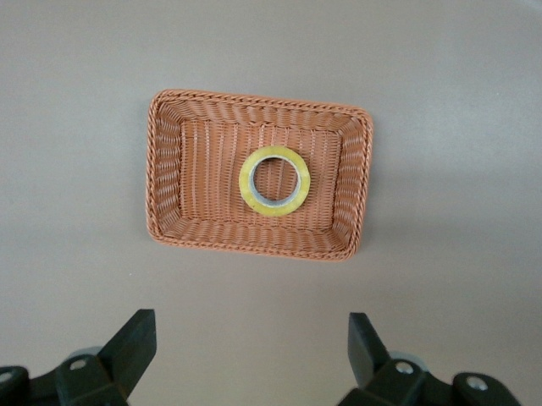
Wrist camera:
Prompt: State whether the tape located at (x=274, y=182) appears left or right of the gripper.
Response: From what I can see, right.

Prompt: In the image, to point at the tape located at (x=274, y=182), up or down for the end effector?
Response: Needs to go up.

